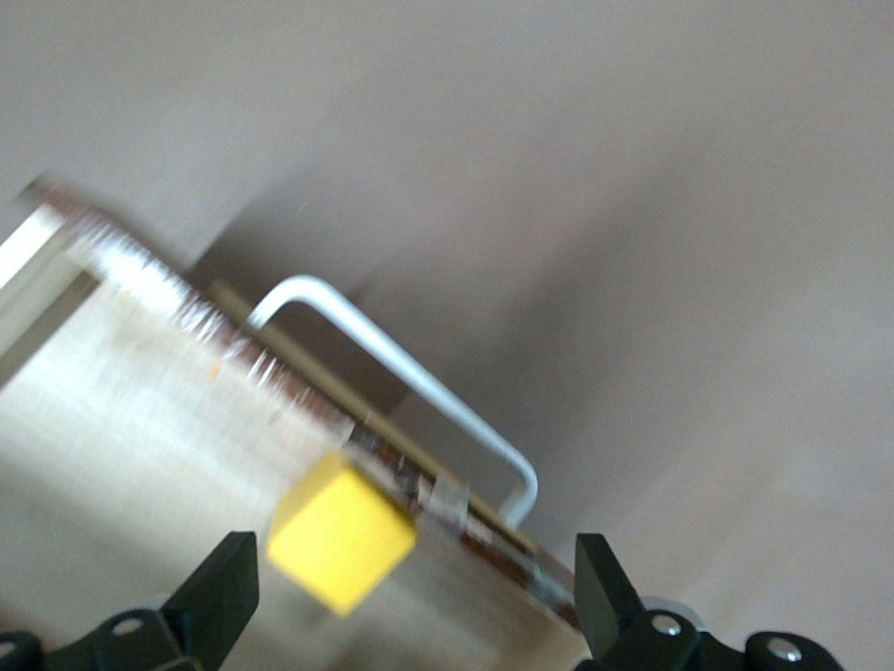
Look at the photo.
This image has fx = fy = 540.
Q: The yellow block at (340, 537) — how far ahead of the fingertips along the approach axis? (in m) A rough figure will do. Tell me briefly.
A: 0.08 m or so.
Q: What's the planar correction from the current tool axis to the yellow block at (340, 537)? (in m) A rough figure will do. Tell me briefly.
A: Go 0.04 m left and 0.03 m down.
